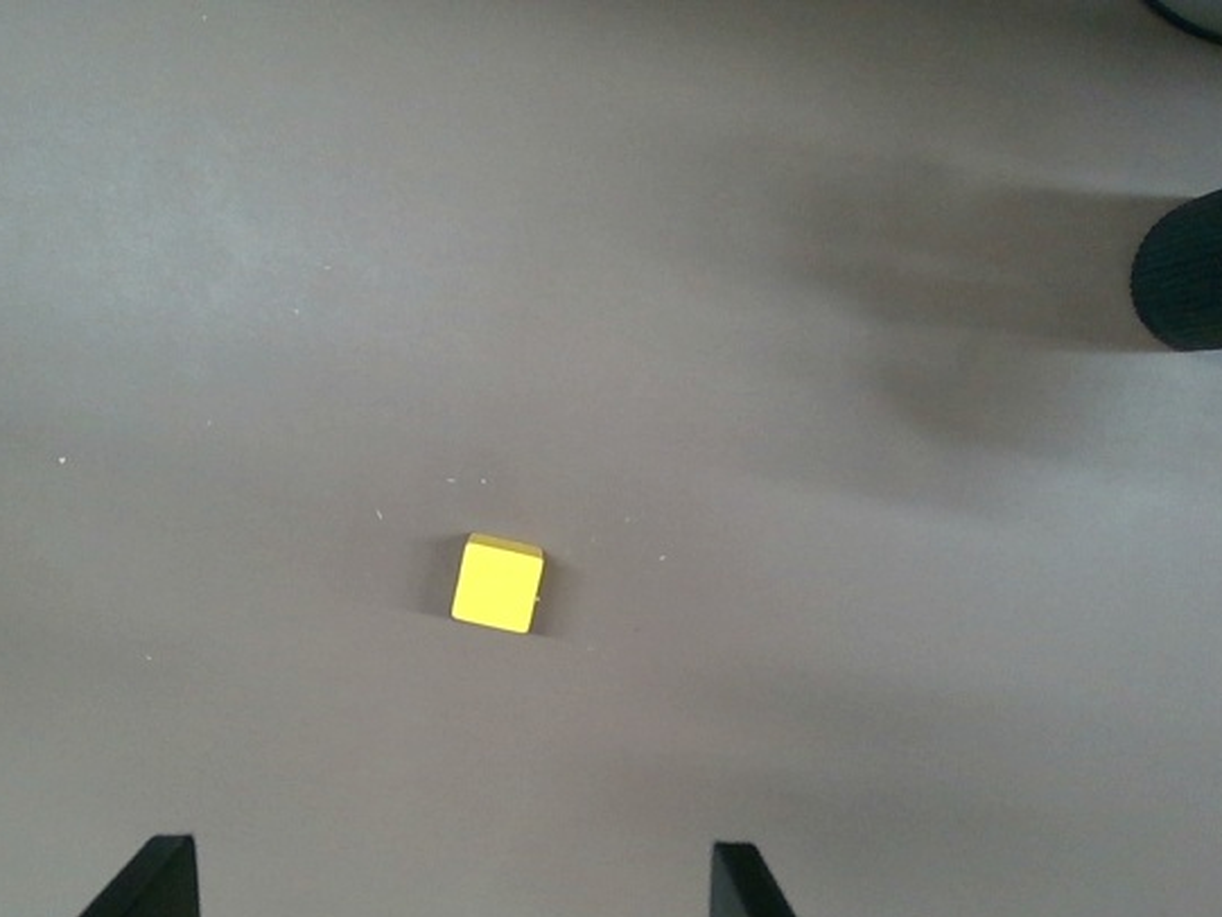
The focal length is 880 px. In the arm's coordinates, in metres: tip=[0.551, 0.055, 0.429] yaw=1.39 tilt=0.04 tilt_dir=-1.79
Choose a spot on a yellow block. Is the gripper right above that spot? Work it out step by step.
Yellow block: at (498, 588)
Spot straight below the gripper: (521, 567)
Error right in the image ≈ -0.015 m
Error up in the image ≈ -0.013 m
Image right, in the arm's axes = (cos(yaw), sin(yaw)) = (cos(1.39), sin(1.39)) = (0.180, 0.984)
Image up, in the arm's axes = (-sin(yaw), cos(yaw)) = (-0.984, 0.180)
Move = error right × image right + error up × image up = -0.015 × (0.180, 0.984) + (-0.013) × (-0.984, 0.180) = (0.010, -0.017) m
Goal = tip + move = (0.551, 0.055) + (0.010, -0.017) = (0.561, 0.038) m
Length of the move = √(0.010² + (-0.017)²) = 0.01972 m
Lined up (within 0.02 m)? 0.01972 < 0.02, so yes
